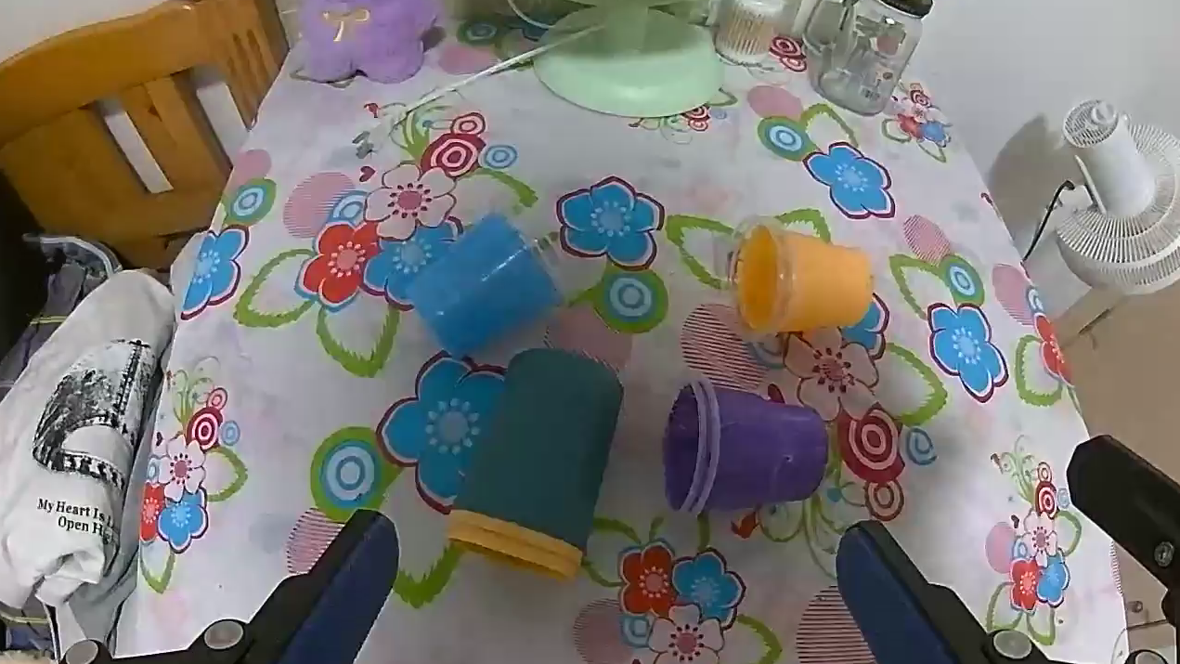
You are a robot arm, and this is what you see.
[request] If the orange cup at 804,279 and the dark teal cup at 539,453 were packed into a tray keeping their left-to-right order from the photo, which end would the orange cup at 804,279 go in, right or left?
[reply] right
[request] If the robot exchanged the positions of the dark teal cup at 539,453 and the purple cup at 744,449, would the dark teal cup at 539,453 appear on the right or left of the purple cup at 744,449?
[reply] right
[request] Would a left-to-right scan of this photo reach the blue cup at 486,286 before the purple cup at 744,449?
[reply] yes
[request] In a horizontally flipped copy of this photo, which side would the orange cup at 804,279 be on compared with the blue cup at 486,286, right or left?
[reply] left
